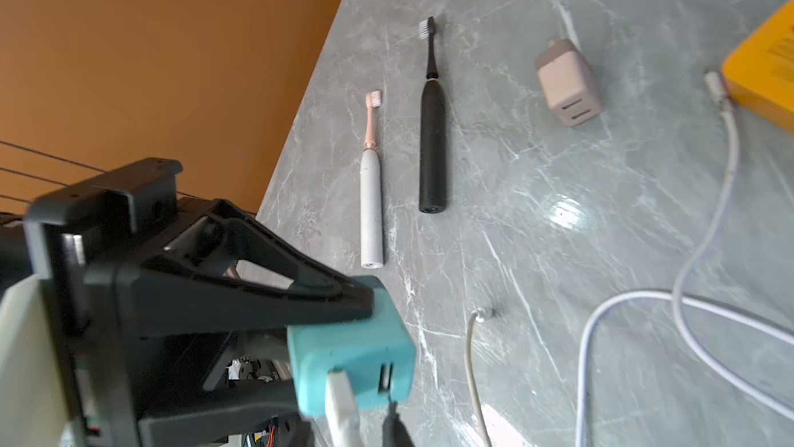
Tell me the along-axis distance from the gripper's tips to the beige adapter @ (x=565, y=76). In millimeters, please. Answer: 228 millimeters
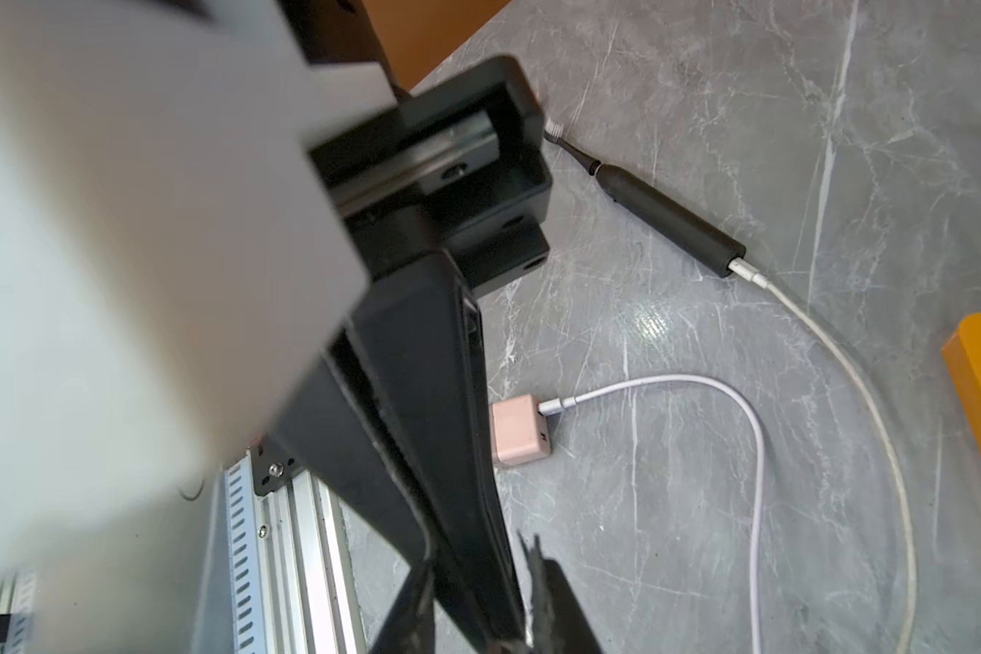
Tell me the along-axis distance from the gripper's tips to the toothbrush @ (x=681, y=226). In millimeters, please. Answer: 280 millimeters
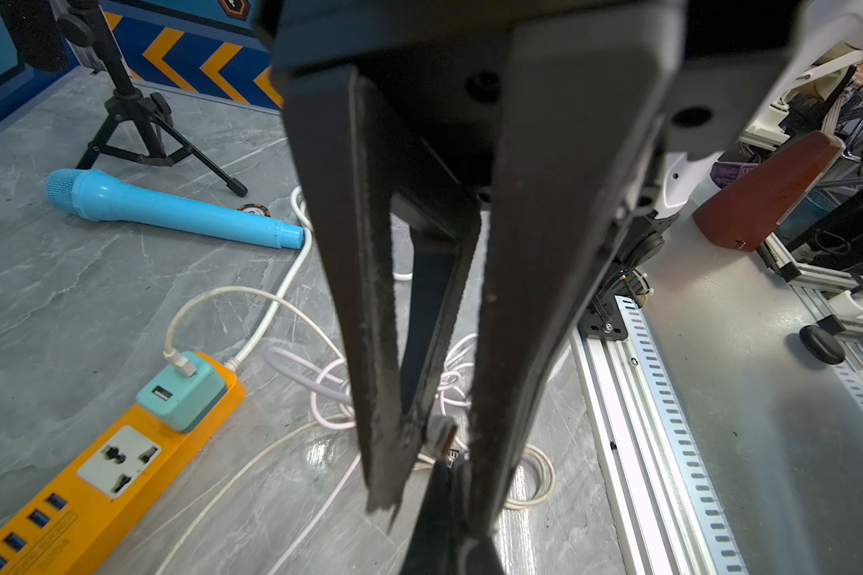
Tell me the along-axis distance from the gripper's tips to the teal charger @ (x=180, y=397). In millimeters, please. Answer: 104 millimeters
